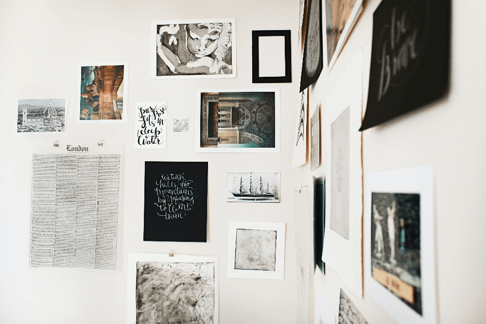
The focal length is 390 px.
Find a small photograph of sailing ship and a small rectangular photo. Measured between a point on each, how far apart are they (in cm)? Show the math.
Small photograph of sailing ship: at (253, 186), depth ≈ 119.2 cm
Small rectangular photo: at (193, 49), depth ≈ 124.1 cm
Difference across the image ≈ 47.3 cm
Depth difference = 124.1 - 119.2 = 4.9 cm
Straight-line distance = √(difference across the image² + depth difference²) = √(47.3² + 4.9²) = 47.6 cm
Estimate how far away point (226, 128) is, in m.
1.225
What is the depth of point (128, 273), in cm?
122.3
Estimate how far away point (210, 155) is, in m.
1.216
